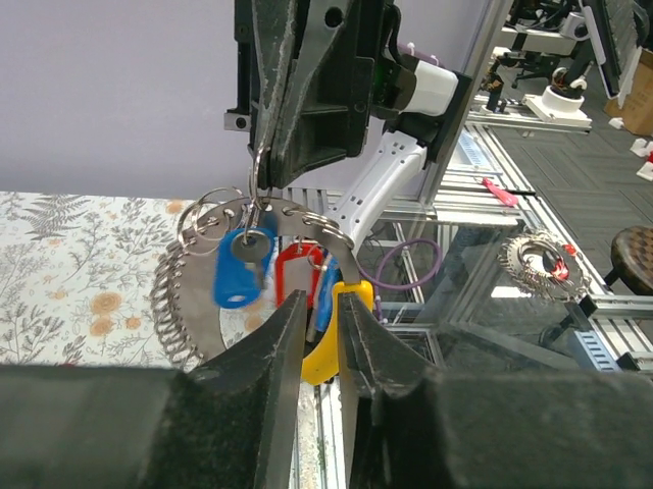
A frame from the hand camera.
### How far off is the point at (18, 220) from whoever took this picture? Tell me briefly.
Around 646 millimetres.

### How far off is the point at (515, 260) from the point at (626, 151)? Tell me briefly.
3432 millimetres

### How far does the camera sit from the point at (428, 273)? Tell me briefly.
It's roughly 694 millimetres from the lens.

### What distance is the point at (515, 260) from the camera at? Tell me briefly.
Depth: 728 millimetres.

